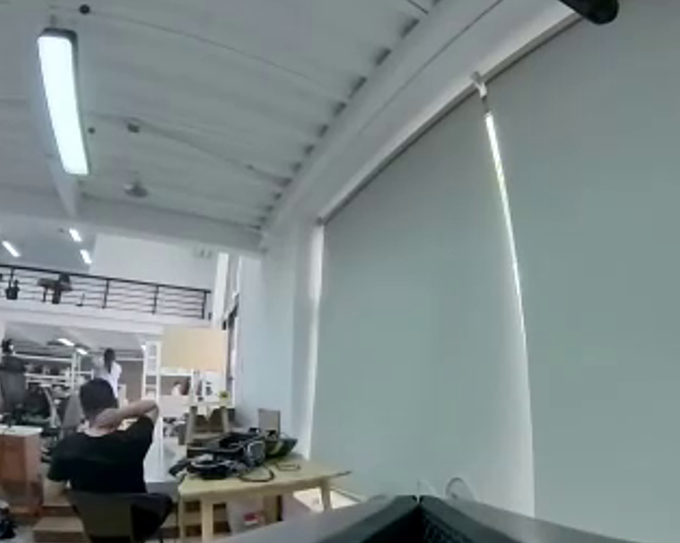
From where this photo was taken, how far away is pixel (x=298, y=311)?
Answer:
248 centimetres
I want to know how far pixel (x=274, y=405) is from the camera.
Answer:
259 centimetres
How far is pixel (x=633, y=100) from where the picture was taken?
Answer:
78 centimetres
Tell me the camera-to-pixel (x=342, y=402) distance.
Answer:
200 centimetres
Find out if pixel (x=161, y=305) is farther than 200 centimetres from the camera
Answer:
Yes
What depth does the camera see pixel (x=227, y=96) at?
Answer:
199 centimetres
